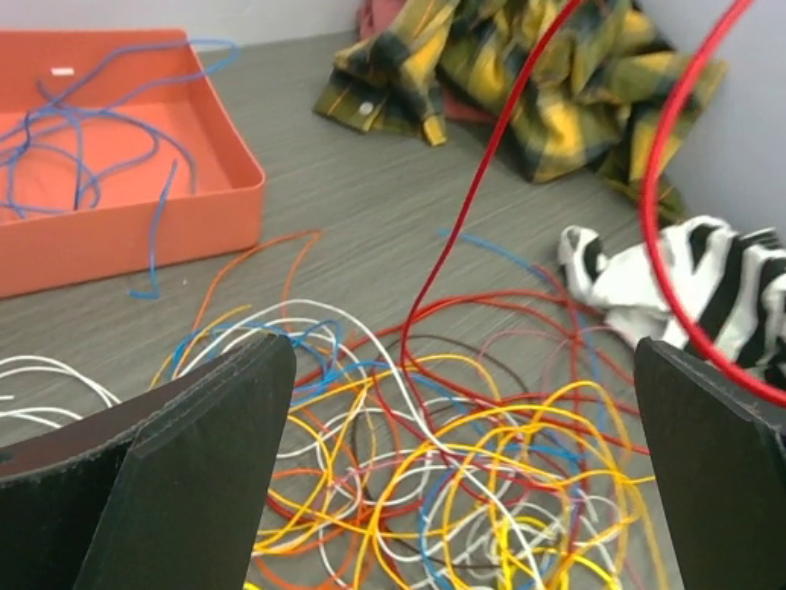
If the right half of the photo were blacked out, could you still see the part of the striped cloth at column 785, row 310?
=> No
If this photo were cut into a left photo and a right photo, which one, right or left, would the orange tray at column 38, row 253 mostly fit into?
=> Left
